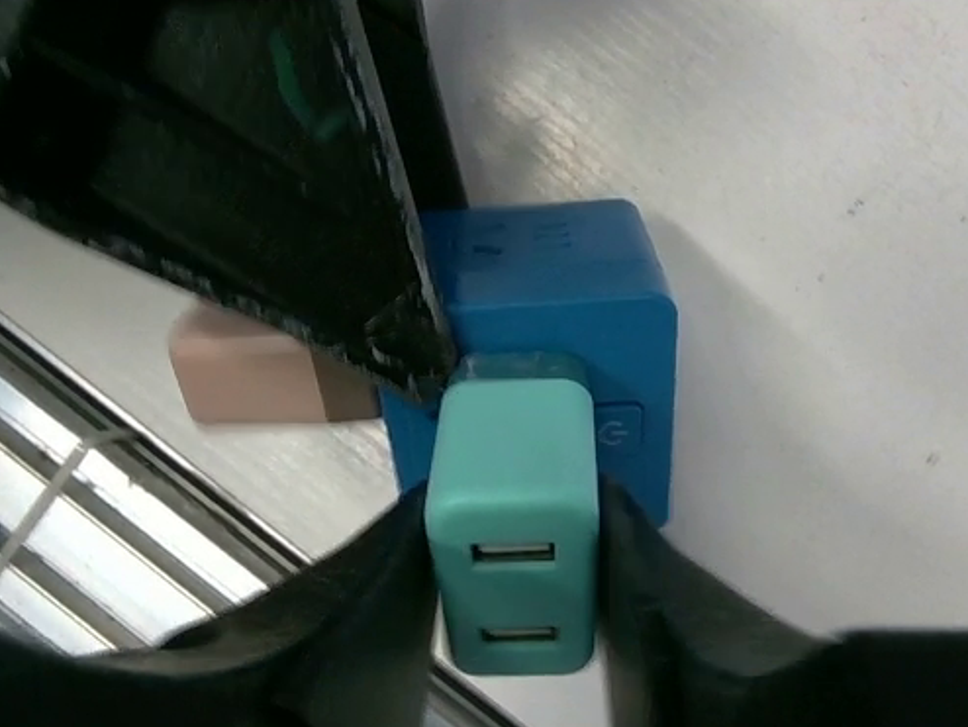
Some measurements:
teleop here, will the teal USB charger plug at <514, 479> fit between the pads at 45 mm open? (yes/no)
yes
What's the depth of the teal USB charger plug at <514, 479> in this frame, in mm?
Estimated at 120 mm.
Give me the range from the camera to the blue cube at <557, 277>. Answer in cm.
15.3 cm or so.
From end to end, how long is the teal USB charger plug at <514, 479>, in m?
It measures roughly 0.058 m.
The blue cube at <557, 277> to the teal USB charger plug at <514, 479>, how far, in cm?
Roughly 5.0 cm in a straight line.
